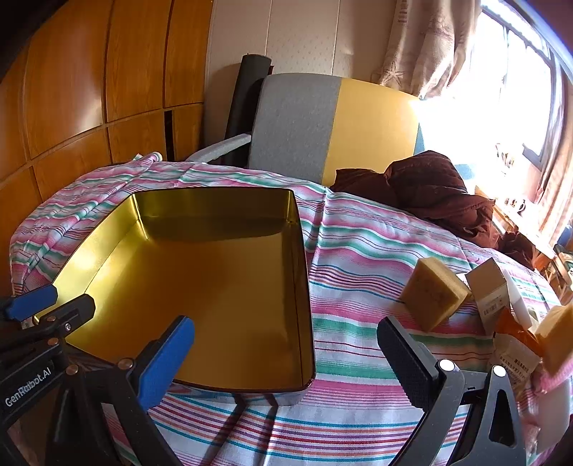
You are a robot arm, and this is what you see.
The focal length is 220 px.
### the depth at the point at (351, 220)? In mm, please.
Somewhere near 366 millimeters.

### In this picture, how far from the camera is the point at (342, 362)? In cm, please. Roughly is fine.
Close to 17 centimeters.

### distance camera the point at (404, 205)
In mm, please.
I'd say 458 millimeters.

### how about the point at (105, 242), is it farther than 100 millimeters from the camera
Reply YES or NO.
YES

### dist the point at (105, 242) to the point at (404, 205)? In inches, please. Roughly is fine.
23 inches

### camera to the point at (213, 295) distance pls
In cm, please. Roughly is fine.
Close to 22 centimeters.

